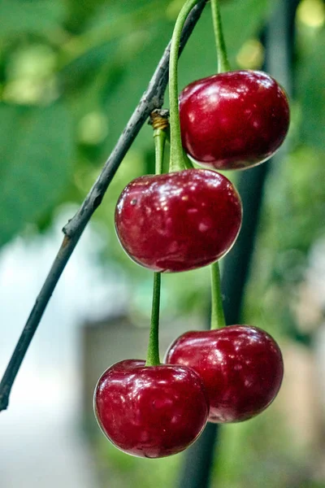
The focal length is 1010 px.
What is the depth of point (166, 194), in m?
0.160
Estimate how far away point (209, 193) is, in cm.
16.0
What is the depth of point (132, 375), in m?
0.176
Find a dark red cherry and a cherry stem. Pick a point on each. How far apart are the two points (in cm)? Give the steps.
Dark red cherry: pixel (179, 220), depth ~ 16.0 cm
Cherry stem: pixel (157, 276), depth ~ 17.2 cm
Offset across the image ~ 1.0 cm
Depth offset = 17.2 - 16.0 = 1.2 cm
Total distance = sqrt(offset across the image**2 + depth offset**2) = sqrt(1.0**2 + 1.2**2) = 1.6 cm
